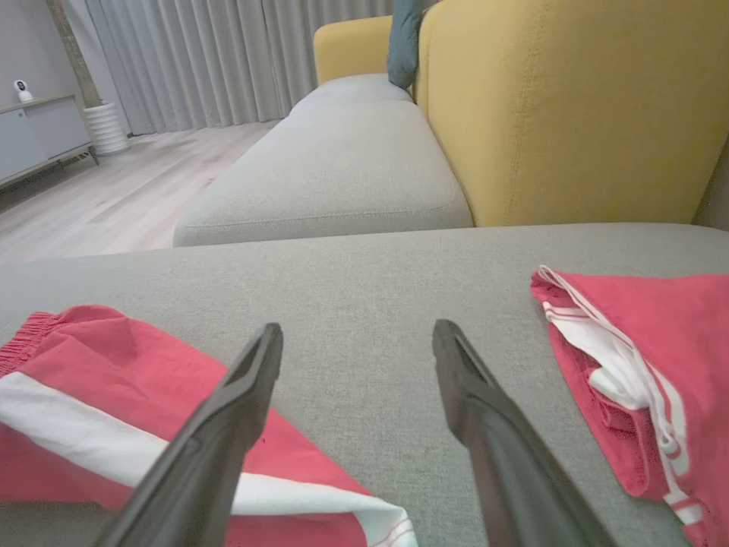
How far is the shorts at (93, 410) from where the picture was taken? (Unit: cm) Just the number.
18.7

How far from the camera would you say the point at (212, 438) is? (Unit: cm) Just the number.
6.7

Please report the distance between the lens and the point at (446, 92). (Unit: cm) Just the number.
101.5

